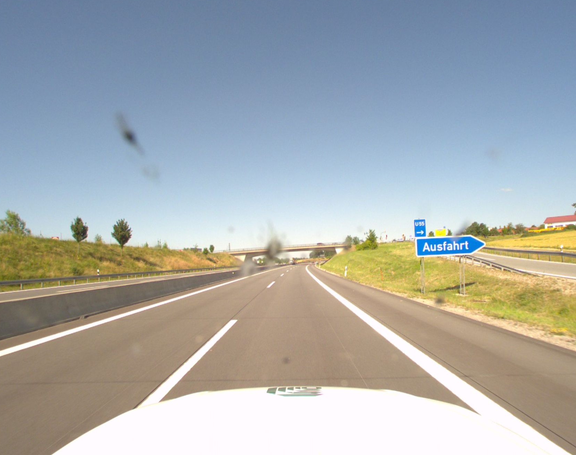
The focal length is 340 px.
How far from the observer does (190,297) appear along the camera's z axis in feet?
48.9

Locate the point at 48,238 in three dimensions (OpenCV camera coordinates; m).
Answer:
(-30.93, 1.48, 43.47)

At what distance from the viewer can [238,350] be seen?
5.61 meters

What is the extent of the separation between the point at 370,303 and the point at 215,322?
5.71 metres

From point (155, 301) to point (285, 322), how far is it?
300 inches

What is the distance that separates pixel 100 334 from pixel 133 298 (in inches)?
247

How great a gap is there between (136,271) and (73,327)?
1843 inches

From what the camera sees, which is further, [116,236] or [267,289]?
[116,236]

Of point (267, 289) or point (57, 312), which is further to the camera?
point (267, 289)

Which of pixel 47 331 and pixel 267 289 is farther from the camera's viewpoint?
pixel 267 289

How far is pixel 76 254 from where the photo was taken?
43.7 metres

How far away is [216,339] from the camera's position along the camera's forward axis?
261 inches

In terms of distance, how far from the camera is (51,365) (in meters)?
4.91

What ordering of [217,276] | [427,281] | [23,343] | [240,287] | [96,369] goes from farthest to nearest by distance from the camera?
[217,276] → [427,281] → [240,287] → [23,343] → [96,369]

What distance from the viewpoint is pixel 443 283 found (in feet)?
68.8

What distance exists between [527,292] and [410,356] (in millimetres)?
11516

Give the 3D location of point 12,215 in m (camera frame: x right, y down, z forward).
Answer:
(-37.75, -1.53, 46.57)

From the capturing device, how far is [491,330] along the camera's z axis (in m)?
6.86

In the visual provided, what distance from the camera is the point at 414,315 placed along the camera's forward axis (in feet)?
29.5

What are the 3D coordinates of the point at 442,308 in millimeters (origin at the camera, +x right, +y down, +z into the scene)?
(4895, 2544, 10372)

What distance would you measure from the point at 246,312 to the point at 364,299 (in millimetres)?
5071

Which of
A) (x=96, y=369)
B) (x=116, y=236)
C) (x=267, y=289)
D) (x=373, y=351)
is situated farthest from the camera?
(x=116, y=236)

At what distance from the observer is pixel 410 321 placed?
8.10 meters
